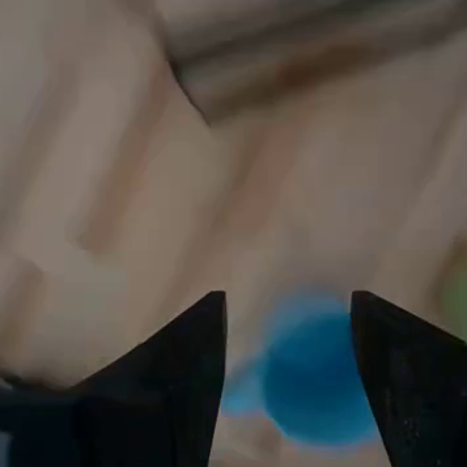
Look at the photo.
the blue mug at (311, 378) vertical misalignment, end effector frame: 129 mm down
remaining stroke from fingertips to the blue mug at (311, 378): 137 mm
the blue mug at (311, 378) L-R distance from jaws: 27 mm to the right
